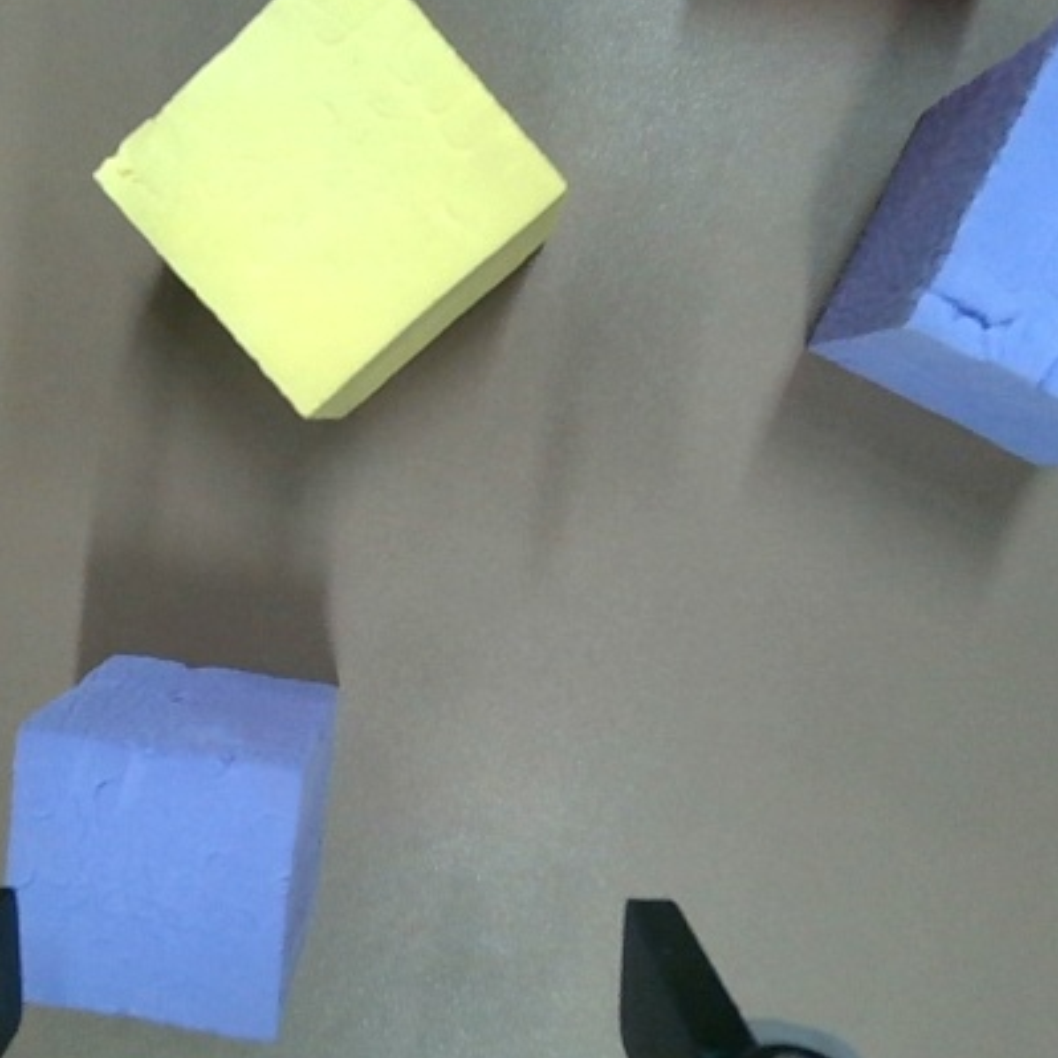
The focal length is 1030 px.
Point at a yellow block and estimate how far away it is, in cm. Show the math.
Position in the image: (335, 181)
Edge pixels: (203, 295), (465, 67)
Apparent span = √((465 - 203)² + (295 - 67)²) = 347 px
Real span ≈ 6.1 cm
Distance = focal length × real span / apparent span = 1030 × 6.1 / 347 = 18.1 cm
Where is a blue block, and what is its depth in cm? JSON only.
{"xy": [1035, 279], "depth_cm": 17.8}
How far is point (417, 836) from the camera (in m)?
0.261
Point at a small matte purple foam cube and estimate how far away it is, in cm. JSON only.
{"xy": [171, 783], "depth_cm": 20.2}
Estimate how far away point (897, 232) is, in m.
0.211
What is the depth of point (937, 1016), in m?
0.257
